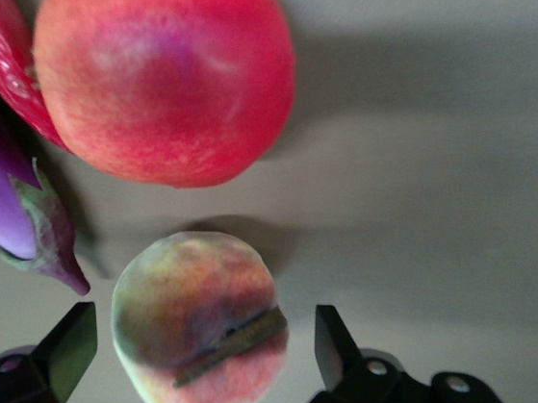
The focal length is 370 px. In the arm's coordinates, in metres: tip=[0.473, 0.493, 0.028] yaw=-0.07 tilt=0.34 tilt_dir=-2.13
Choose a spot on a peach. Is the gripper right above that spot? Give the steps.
Peach: pixel (195, 286)
Where the gripper would land: (208, 312)
Offset right in the picture ~ -0.001 m
Offset up in the picture ~ 0.026 m
Picture right, in the arm's axes = (cos(yaw), sin(yaw)) = (cos(-0.07), sin(-0.07)) = (0.998, -0.070)
Picture up, in the arm's axes = (-sin(yaw), cos(yaw)) = (0.070, 0.998)
Move = offset right * picture right + offset up * picture up = -0.001 * (0.998, -0.070) + 0.026 * (0.070, 0.998) = (0.001, 0.026) m
Goal = tip + move = (0.473, 0.493) + (0.001, 0.026) = (0.474, 0.519) m
Distance to move = sqrt(0.001**2 + 0.026**2) = 0.026 m
Lined up (within 0.02 m)? 0.026 >= 0.02, so no
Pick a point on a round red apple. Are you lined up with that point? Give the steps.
Round red apple: pixel (164, 50)
Where the gripper would land: (208, 312)
Offset right in the picture ~ 0.001 m
Offset up in the picture ~ 0.112 m
Picture right, in the arm's axes = (cos(yaw), sin(yaw)) = (cos(-0.07), sin(-0.07)) = (0.998, -0.070)
Picture up, in the arm's axes = (-sin(yaw), cos(yaw)) = (0.070, 0.998)
Move = offset right * picture right + offset up * picture up = 0.001 * (0.998, -0.070) + 0.112 * (0.070, 0.998) = (0.009, 0.112) m
Goal = tip + move = (0.473, 0.493) + (0.009, 0.112) = (0.482, 0.605) m
Distance to move = sqrt(0.009**2 + 0.112**2) = 0.112 m
Lined up (within 0.02 m)? 0.112 >= 0.02, so no
